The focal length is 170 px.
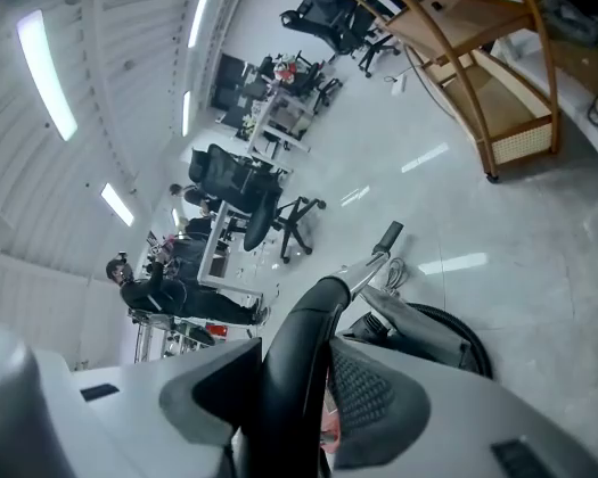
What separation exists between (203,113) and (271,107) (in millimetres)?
3671

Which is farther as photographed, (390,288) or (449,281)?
(390,288)

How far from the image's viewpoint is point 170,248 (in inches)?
52.69

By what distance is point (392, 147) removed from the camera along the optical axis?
903 mm

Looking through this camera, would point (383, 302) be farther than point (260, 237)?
No

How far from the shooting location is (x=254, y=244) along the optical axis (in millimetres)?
1283

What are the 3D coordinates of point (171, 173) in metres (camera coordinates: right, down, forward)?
(-3.401, -1.843, 3.926)

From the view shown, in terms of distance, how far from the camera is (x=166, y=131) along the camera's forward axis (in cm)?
321.7

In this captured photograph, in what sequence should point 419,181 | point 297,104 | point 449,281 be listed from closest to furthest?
point 449,281, point 419,181, point 297,104

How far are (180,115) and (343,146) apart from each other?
13.959 feet

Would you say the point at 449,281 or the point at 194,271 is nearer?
the point at 449,281

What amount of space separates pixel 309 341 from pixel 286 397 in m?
0.033

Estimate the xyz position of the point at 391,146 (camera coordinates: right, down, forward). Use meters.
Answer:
(0.544, -0.561, 0.910)

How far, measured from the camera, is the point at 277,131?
6.759 feet

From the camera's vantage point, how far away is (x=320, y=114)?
2.400 meters

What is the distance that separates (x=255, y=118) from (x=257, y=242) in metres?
2.179

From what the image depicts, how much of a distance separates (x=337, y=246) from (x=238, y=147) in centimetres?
429.5

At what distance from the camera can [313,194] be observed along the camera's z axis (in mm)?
1660

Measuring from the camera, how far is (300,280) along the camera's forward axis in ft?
4.400

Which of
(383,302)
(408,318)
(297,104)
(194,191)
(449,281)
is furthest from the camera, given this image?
(297,104)

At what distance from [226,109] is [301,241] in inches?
221.19

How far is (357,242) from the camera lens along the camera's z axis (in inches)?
36.76

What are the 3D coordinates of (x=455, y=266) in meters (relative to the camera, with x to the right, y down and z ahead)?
(0.525, 0.080, 0.461)
